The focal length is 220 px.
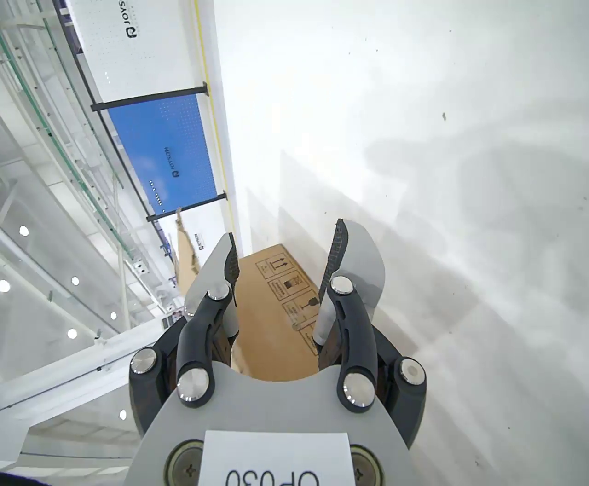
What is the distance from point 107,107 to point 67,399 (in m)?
3.755

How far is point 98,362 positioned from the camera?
3.037 meters

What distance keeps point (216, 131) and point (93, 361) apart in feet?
11.998

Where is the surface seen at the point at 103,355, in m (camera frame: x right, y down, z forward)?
(-2.672, 1.776, 3.107)

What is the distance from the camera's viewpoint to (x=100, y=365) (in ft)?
10.042

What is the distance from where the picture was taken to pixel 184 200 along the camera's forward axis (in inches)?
118.57

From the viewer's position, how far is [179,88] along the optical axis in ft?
7.445

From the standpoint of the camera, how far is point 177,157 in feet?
8.711

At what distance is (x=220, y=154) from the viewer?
9.309 feet

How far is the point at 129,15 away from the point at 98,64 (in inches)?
20.23

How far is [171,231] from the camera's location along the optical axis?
3165 millimetres

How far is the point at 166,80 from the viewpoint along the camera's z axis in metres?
2.173

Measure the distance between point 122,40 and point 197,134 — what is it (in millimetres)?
1050

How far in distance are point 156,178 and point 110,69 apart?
1149 millimetres

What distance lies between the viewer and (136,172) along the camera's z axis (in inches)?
99.49

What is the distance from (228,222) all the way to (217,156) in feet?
3.547

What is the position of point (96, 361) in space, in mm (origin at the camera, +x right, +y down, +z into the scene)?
(-2722, 1843, 3026)

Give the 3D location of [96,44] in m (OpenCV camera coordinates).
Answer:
(-1.641, -1.672, 1.738)
